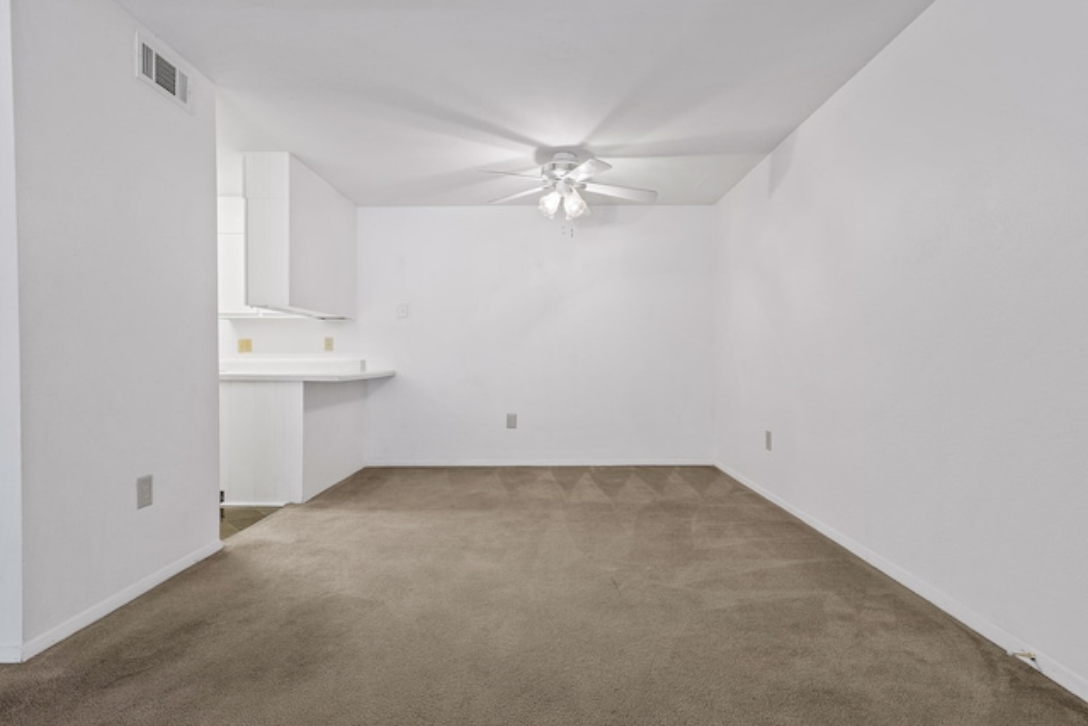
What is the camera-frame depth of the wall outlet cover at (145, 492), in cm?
203.5
